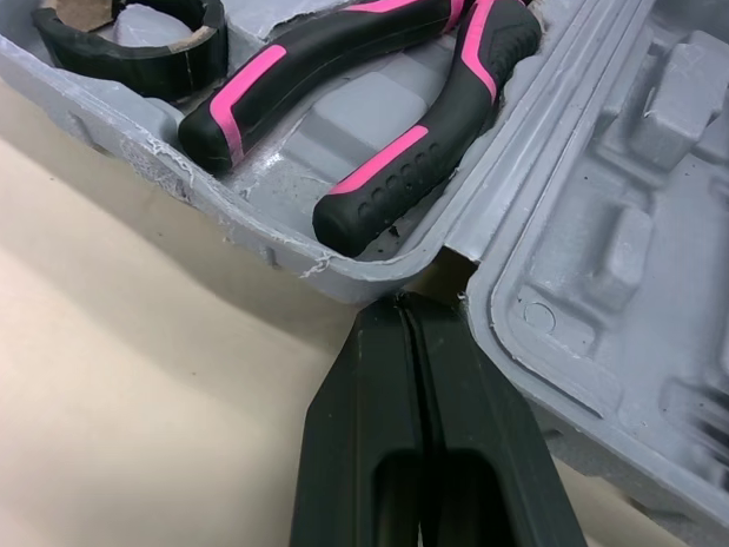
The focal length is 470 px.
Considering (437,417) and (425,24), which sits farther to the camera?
(425,24)

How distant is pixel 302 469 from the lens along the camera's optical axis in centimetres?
6.0

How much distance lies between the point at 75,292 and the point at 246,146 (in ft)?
0.156

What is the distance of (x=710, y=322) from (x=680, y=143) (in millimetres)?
52

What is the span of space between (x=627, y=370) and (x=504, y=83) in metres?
0.079

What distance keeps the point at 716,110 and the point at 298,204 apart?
12.8cm

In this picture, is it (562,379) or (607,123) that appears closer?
(562,379)

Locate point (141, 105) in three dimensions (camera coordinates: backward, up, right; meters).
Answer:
(-0.099, 0.036, -0.048)

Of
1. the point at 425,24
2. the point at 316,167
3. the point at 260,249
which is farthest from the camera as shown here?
the point at 425,24

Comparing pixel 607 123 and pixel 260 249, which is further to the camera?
pixel 607 123

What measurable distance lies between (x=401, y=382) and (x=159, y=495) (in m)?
0.048

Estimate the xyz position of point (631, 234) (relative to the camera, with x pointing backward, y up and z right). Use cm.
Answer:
(-11.4, 1.0, 6.6)

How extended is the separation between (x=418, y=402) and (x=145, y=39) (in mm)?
111

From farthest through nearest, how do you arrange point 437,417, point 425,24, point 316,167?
point 425,24, point 316,167, point 437,417

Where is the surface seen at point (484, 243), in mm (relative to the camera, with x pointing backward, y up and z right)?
(-93, 6, 24)

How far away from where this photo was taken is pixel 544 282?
105 millimetres

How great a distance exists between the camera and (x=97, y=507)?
0.078 metres

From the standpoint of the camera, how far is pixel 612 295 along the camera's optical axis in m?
0.106

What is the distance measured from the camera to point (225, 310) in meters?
0.099

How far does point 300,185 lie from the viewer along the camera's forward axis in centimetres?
11.0

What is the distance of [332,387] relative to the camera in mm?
74

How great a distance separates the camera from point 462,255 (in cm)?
9.1

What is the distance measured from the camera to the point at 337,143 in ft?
0.387
